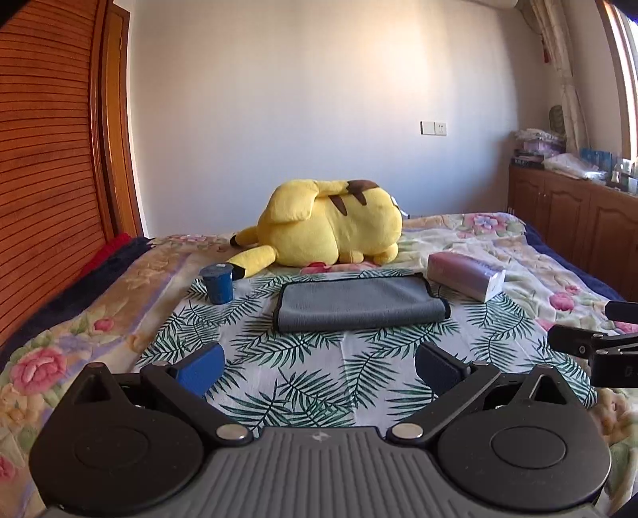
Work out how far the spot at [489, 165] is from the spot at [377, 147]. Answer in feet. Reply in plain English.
Estimated: 2.6 feet.
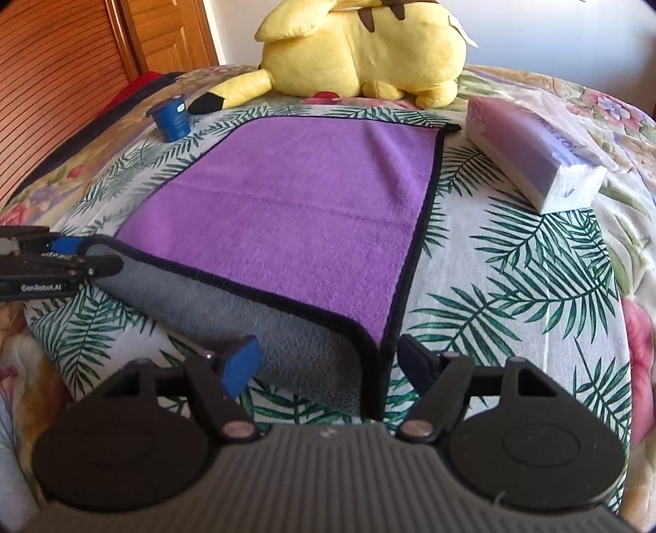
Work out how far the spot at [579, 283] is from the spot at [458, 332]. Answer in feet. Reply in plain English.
Estimated: 0.4 feet.
